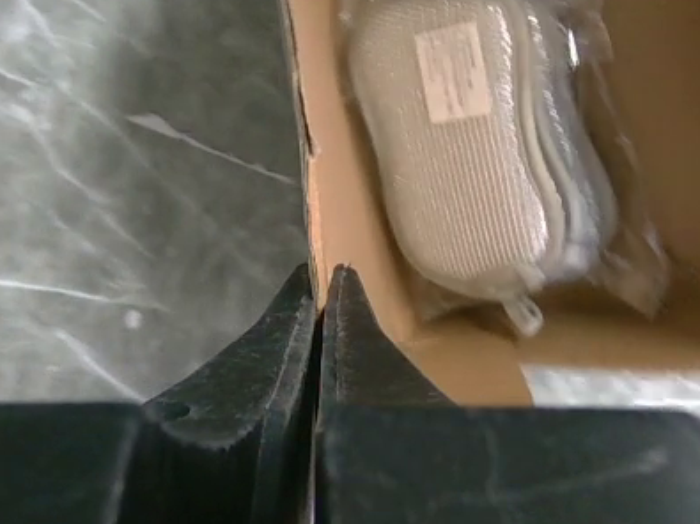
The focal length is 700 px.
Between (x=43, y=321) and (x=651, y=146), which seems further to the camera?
(x=43, y=321)

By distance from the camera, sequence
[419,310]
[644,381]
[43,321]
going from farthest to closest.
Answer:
[644,381] > [419,310] > [43,321]

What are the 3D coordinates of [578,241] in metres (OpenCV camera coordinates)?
(0.088, -0.008, 0.269)

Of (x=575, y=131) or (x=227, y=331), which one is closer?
(x=575, y=131)

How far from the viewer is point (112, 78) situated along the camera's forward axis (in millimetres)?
299

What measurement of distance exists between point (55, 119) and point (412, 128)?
15.0cm

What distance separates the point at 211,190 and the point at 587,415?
12.12 inches

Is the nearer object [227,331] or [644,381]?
[227,331]

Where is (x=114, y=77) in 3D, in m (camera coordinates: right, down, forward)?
(-0.104, -0.082, 0.300)

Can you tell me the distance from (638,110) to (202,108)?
0.191m

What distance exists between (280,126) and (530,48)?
137mm

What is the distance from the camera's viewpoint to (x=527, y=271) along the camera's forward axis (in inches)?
10.72

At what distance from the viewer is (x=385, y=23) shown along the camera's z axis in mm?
275

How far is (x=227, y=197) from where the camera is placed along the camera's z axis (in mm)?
334

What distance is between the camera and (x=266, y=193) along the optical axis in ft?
1.134

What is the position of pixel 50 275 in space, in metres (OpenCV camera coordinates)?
(-0.126, 0.005, 0.294)

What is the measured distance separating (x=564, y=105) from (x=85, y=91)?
0.199 metres

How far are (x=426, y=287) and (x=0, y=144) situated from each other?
7.47 inches

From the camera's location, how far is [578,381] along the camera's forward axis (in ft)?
1.608

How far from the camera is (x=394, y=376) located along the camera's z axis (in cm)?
9.1

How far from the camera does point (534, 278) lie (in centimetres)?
27.4

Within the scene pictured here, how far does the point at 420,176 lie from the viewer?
281 mm

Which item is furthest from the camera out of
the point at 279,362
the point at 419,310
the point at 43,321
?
the point at 419,310
